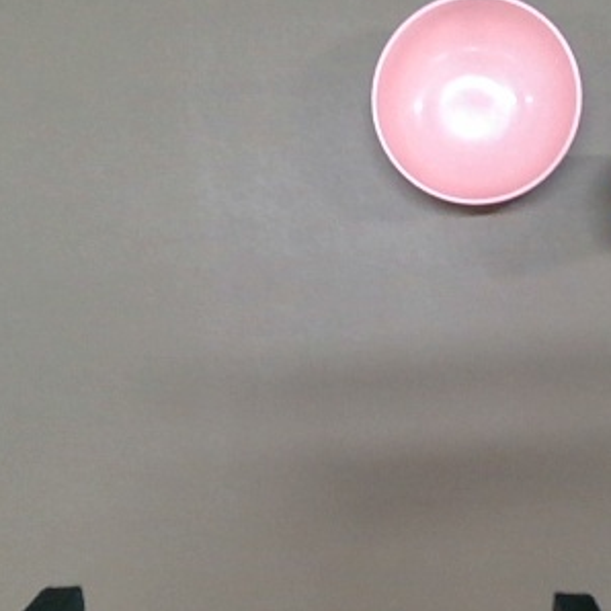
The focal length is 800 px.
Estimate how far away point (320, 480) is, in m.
0.594
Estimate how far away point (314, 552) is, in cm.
59.9
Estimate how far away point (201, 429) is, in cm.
59.6
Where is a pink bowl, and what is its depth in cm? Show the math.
Position in the image: (476, 80)
Opposite edges: (372, 98), (581, 98)
Size in the image = 581 - 372 = 209 px
True size ≈ 13.7 cm
Depth = focal length × true size / size in the image = 800 × 13.7 / 209 = 52.4 cm
